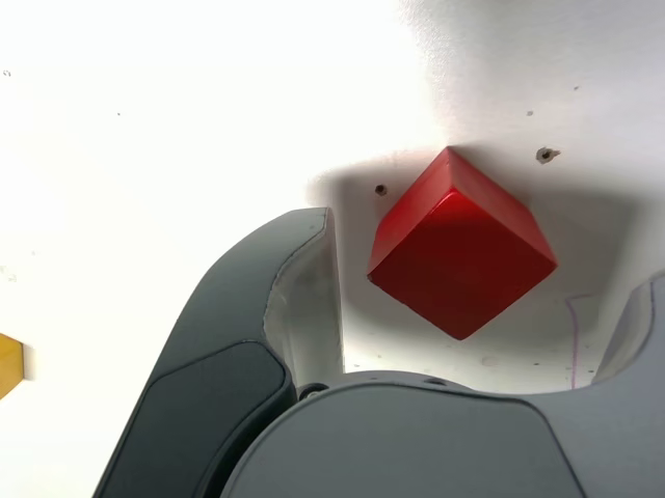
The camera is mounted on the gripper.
**22 cm: is the surface at (369, 196) farther than that from the camera? Answer yes or no.**
No.

**From this vantage point, how far off is the surface at (112, 29)?**
14.5 cm.

**does the surface at (49, 471) sit further than 14 cm away from the lens
Answer yes or no.**
Yes.

**Which object has the greater depth, the surface at (188, 348) or the surface at (387, 134)?**
The surface at (387, 134).

